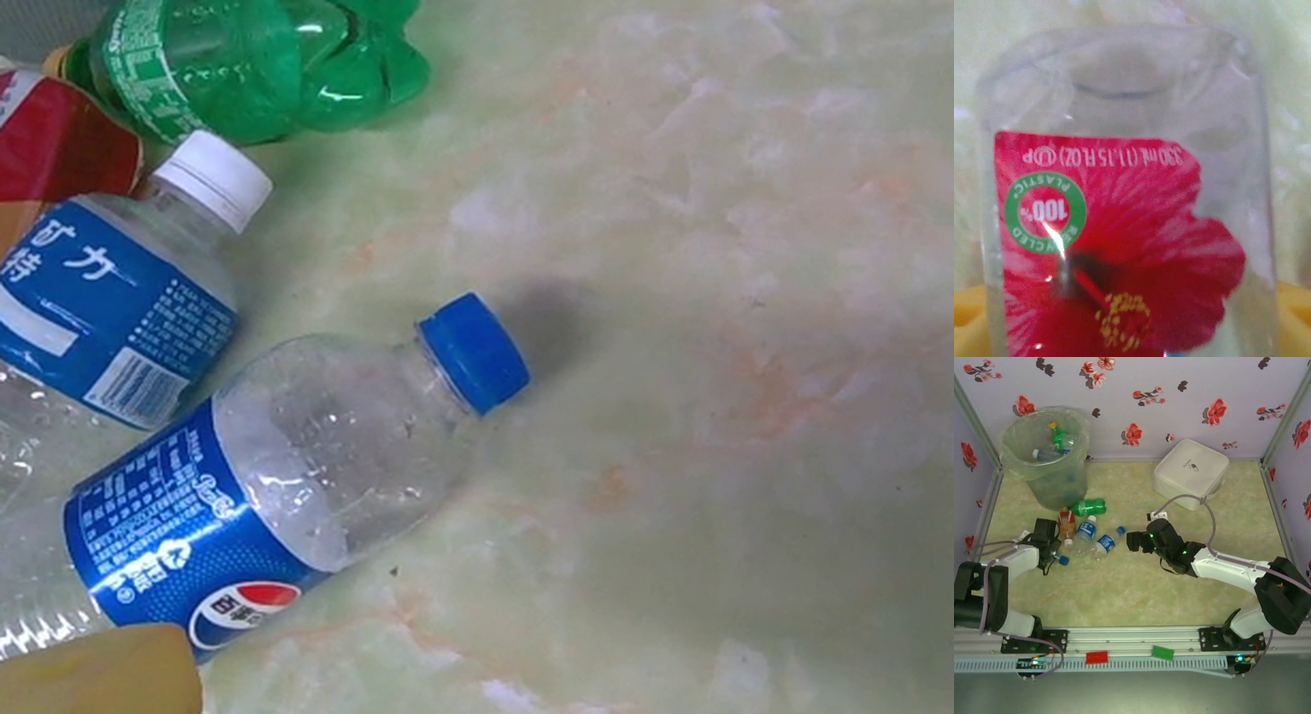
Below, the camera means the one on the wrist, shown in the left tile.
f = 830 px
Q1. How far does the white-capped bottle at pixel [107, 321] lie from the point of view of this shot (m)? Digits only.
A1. 0.231

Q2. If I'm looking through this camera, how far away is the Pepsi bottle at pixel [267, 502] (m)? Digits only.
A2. 0.191

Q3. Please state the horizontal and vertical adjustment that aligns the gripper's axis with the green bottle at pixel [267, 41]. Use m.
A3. left by 0.106, up by 0.046

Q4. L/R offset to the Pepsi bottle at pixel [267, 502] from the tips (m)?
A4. left by 0.077

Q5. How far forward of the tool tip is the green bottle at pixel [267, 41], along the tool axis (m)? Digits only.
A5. 0.209

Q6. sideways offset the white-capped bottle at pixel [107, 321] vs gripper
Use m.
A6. left by 0.138

